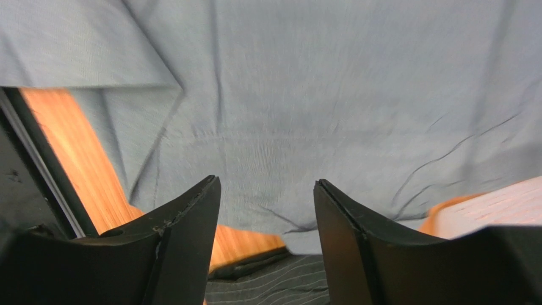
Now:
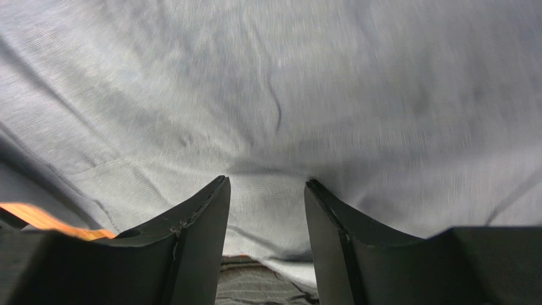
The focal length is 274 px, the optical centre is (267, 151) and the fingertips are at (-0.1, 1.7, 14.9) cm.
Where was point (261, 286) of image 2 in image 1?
[316, 267]
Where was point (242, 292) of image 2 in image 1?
[299, 277]
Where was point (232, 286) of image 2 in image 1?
[288, 273]
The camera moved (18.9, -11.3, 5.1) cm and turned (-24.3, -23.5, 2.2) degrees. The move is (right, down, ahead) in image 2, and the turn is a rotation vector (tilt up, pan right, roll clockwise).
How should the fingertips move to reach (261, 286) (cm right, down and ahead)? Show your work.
Match in image 1: (316, 267)
Lens distortion: small
With the camera's turn undone = (316, 267) rotated by (24.3, 23.5, -2.2) degrees = (443, 147)
Parallax in x = 443 - 261 = 182 px
Pixels from centre = 443 - 267 = 176 px
Depth = (focal length * move right - pixels from centre * move ahead) / parallax = (274 * 18.9 - 176 * 5.1) / 182 = (5178.6 - 897.6) / 182 = 4281 / 182 = 23.5 cm
Right of the camera = (x - centre x) * depth / focal length = (261 - 267) * 23.5 / 274 = -0.5 cm
Down from the camera = (y - centre y) * depth / focal length = (286 - 151) * 23.5 / 274 = 11.6 cm
From the fingertips = (right, down, depth) - fingertips = (-0.5, 11.6, 23.5) - (-0.1, 1.7, 14.9) = (-0.4, 9.9, 8.6) cm
Is that point where the fingertips would close? no
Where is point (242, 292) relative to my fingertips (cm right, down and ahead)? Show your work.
Match in image 1: (299, 277)
Lens distortion: small
With the camera's turn undone = (299, 277) rotated by (24.3, 23.5, -2.2) degrees = (421, 156)
Parallax in x = 421 - 242 = 179 px
Pixels from centre = 421 - 267 = 154 px
Depth = (focal length * move right - pixels from centre * move ahead) / parallax = (274 * 18.9 - 154 * 5.1) / 179 = (5178.6 - 785.4) / 179 = 4393.2 / 179 = 24.5 cm
Right of the camera = (x - centre x) * depth / focal length = (242 - 267) * 24.5 / 274 = -2.2 cm
Down from the camera = (y - centre y) * depth / focal length = (292 - 151) * 24.5 / 274 = 12.6 cm
From the fingertips = (right, down, depth) - fingertips = (-2.2, 12.6, 24.5) - (-0.1, 1.7, 14.9) = (-2.1, 10.9, 9.6) cm
Is that point where the fingertips would close? no
